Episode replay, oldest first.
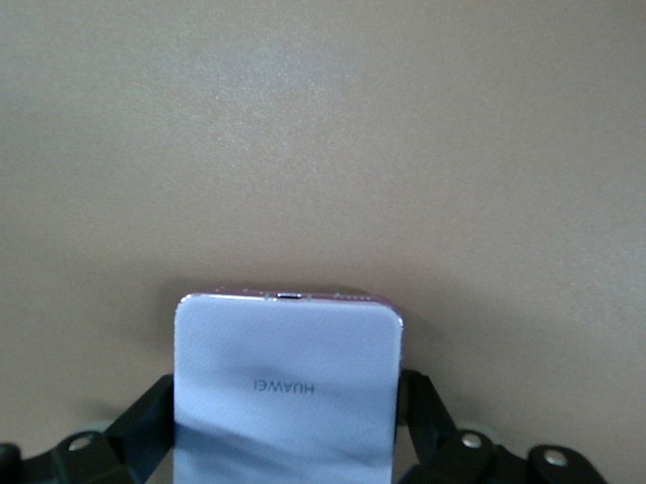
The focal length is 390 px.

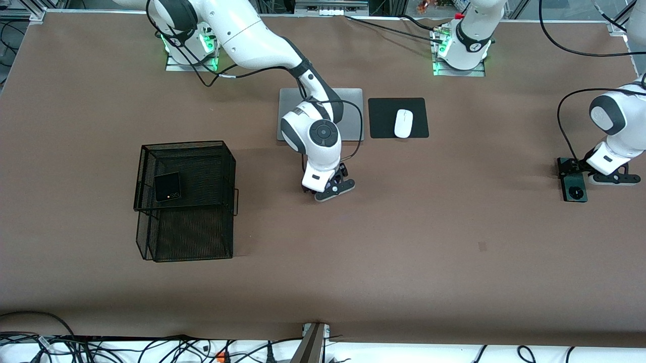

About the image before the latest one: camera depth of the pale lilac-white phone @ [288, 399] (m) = 0.125
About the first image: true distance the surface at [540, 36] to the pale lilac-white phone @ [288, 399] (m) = 0.153
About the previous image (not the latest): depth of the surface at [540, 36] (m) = 0.138
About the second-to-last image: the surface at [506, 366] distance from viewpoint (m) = 0.145
